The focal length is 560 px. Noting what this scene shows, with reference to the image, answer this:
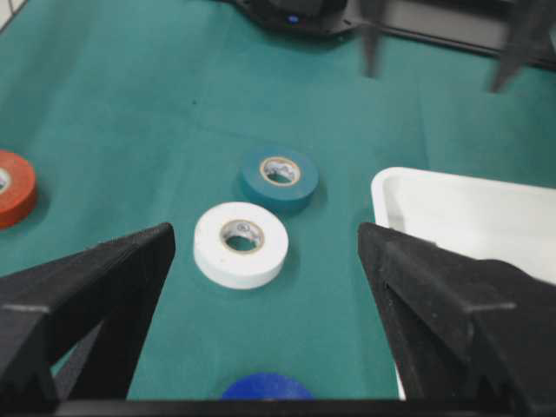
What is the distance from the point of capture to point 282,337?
41.3 cm

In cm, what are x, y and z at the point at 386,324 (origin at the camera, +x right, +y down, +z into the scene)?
(2.7, 2.6, 13.4)

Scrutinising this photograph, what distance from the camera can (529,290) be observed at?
9.5 centimetres

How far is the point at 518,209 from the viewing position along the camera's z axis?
20.33 inches

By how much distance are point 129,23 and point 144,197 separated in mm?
268

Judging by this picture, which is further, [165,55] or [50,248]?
[165,55]

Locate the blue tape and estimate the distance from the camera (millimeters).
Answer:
(265,386), 368 millimeters

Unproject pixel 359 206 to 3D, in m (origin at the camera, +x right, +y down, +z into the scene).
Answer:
(0.078, -0.008, 0.515)

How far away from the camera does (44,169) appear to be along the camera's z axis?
479 millimetres

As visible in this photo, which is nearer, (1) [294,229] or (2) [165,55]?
(1) [294,229]

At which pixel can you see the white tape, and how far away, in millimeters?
(241, 244), 458 millimeters

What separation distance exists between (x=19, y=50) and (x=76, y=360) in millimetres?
543

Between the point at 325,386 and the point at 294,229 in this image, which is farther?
the point at 294,229

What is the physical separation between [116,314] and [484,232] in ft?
1.490

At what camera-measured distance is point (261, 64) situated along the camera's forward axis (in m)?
0.634

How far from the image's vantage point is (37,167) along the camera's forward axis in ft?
1.572

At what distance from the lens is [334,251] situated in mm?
475

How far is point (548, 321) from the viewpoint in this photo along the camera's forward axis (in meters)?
0.083

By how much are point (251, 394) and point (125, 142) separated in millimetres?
269
